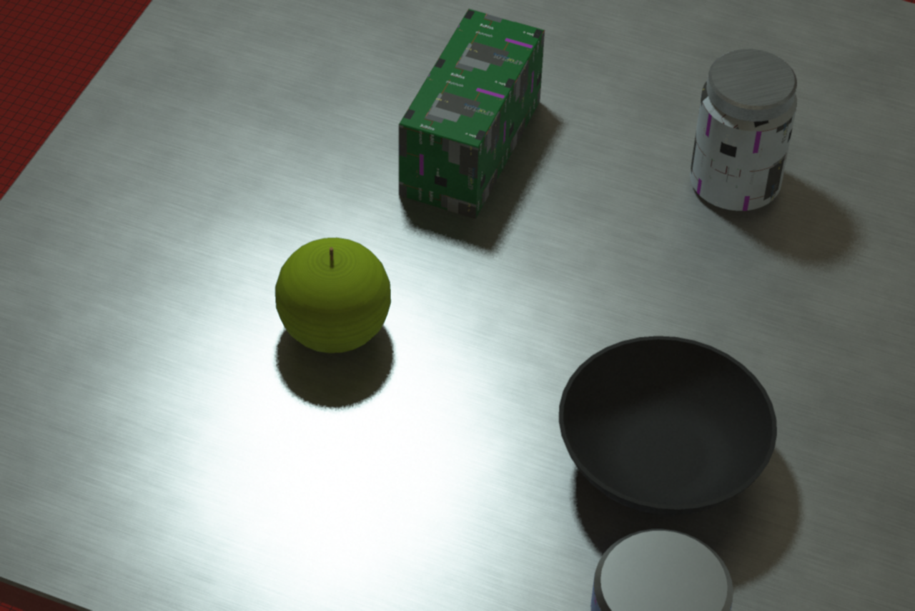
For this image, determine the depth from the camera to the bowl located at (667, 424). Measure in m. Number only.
1.39
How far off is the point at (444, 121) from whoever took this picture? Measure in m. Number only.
1.47
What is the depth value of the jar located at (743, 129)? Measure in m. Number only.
1.46
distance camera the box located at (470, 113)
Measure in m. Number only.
1.48
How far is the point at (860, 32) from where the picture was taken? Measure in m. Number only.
1.65
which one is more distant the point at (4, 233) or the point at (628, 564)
point at (4, 233)
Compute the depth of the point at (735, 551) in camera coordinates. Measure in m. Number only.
1.33
